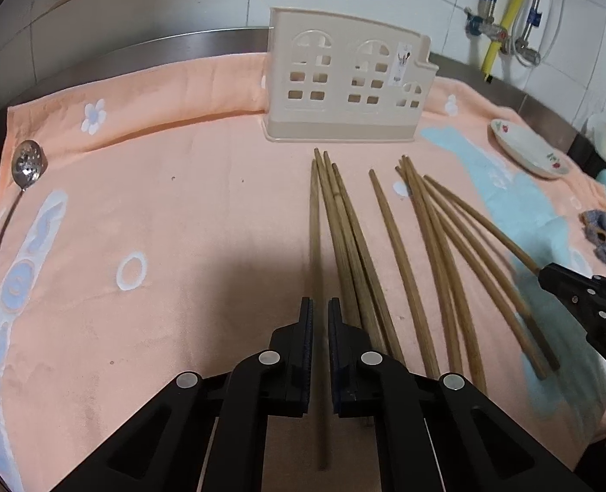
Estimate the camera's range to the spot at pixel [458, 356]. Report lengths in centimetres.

About 12.9 centimetres.

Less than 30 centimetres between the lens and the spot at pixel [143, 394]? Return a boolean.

True

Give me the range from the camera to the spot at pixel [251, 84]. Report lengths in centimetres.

About 27.8 centimetres.

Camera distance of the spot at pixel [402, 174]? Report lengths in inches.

About 9.7 inches.

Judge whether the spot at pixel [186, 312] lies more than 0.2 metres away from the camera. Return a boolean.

False

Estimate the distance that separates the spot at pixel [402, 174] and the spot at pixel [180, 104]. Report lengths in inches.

About 10.4 inches.

